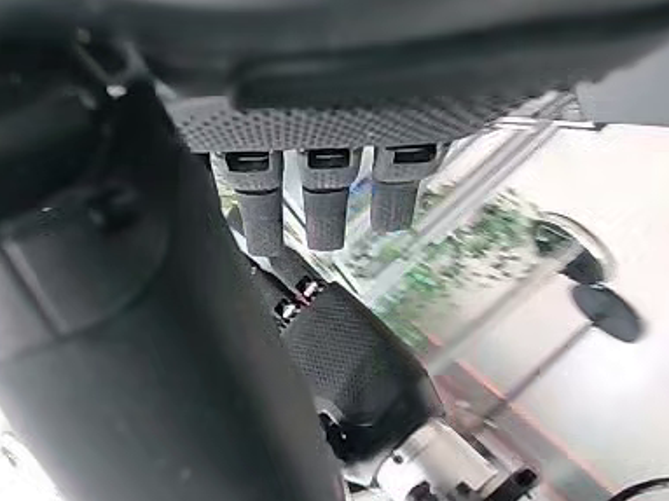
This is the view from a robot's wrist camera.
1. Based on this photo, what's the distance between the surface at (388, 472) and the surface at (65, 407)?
0.263 m
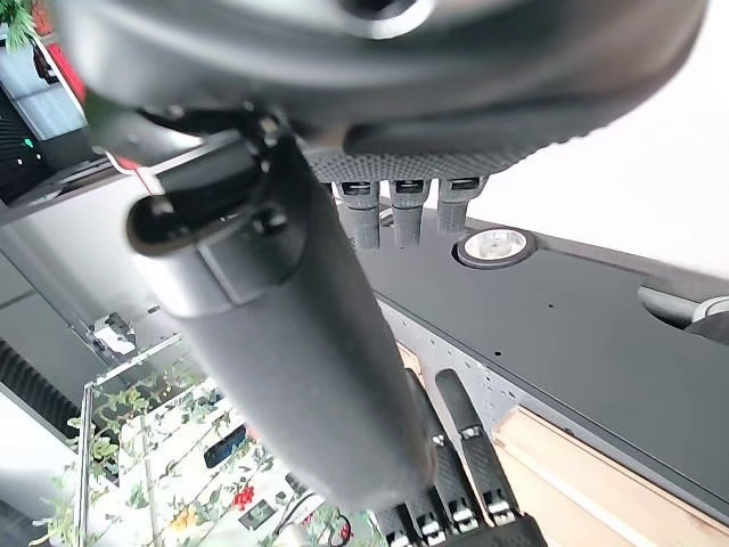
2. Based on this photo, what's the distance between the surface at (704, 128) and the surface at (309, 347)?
0.684 m
